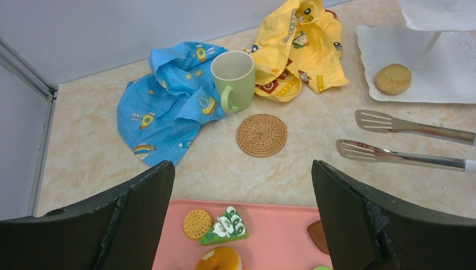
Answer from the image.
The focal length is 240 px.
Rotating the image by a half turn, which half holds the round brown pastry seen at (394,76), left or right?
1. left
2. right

1

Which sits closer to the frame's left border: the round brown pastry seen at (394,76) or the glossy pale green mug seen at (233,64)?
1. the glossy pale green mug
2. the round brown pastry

1

